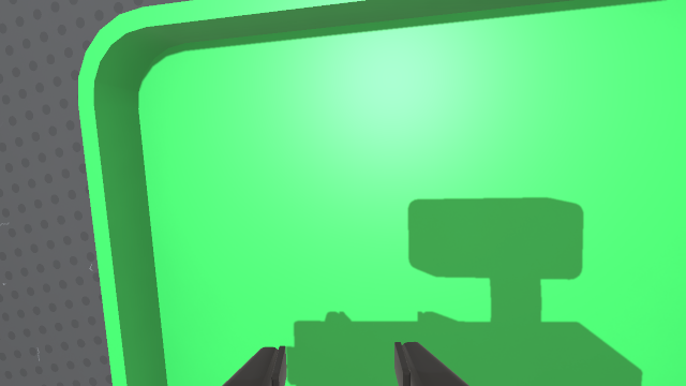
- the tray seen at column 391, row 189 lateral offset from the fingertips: right: 2.1 cm
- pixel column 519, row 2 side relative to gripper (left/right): right
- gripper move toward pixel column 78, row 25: left: 11.6 cm; up: 10.8 cm; forward: 9.2 cm
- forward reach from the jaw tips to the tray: 5.5 cm
